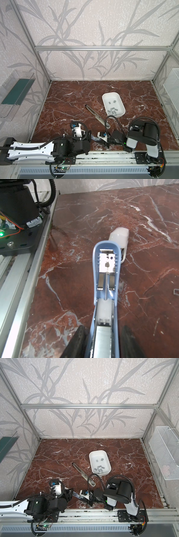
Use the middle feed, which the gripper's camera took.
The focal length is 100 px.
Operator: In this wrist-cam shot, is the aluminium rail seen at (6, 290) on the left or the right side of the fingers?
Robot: left
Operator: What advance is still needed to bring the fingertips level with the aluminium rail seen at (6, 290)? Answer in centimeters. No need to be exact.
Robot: 5
